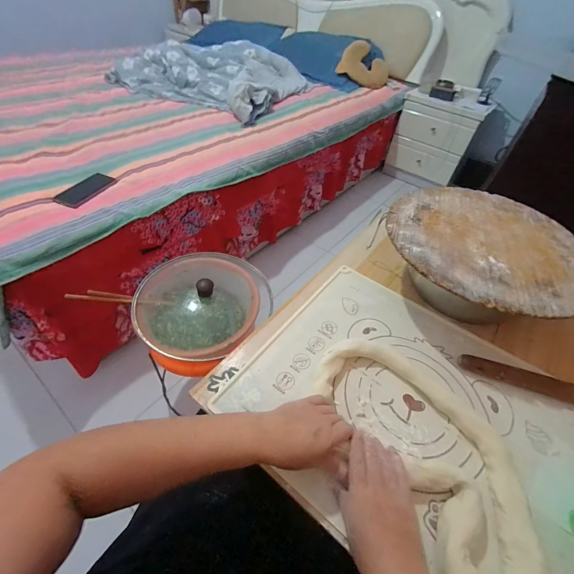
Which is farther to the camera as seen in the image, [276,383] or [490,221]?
[490,221]

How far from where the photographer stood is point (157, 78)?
4.627ft

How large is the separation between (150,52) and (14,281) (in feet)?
4.548

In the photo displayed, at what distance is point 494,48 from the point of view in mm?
1637

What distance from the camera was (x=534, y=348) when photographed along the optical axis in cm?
54.8

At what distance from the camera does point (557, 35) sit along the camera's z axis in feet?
4.738

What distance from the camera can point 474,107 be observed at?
1605 mm

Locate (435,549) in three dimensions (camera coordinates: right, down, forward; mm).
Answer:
(172, 303, 340)

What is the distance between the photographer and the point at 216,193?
100.0cm

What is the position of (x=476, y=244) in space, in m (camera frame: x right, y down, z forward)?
(0.341, -0.077, 0.526)

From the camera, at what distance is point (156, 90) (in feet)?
4.403

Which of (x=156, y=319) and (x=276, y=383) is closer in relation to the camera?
(x=276, y=383)

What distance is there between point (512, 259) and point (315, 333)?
1.198 feet

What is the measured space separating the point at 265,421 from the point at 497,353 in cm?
45.2

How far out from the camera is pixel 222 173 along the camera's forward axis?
994 millimetres

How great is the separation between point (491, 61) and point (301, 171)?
55.76 inches

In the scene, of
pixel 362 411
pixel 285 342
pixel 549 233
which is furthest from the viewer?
pixel 549 233

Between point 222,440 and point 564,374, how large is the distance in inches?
23.19

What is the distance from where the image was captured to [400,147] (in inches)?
74.69

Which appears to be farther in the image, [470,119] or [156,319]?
[470,119]

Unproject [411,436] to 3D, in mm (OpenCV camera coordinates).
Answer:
(179, 216, 423)

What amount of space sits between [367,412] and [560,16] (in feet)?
7.034

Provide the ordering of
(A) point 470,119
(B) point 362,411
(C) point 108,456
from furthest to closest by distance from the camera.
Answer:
(A) point 470,119, (B) point 362,411, (C) point 108,456
